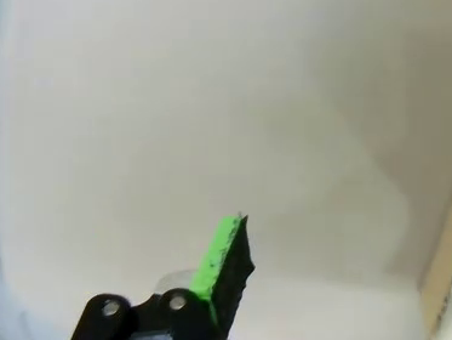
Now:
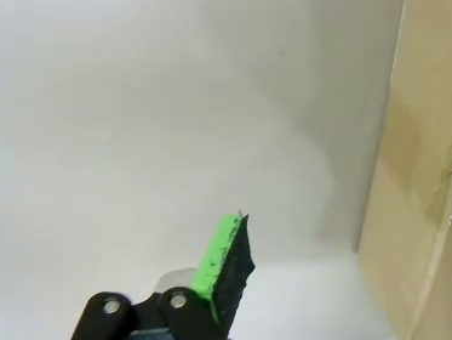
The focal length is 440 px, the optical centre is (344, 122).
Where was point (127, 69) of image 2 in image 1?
[246, 92]
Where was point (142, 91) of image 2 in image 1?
[256, 112]
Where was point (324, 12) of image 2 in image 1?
[421, 68]
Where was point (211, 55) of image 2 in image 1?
[319, 91]
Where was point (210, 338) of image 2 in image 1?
on the gripper
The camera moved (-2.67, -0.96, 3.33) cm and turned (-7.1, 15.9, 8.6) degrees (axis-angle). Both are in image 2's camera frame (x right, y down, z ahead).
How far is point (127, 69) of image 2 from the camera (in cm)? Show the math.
Same point in image 1: (246, 92)
Lens distortion: too large to triangulate
Depth by eye ≈ 23.7 cm
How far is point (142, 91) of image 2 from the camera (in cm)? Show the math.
Same point in image 1: (256, 112)
Lens distortion: too large to triangulate
Depth by eye ≈ 24.5 cm
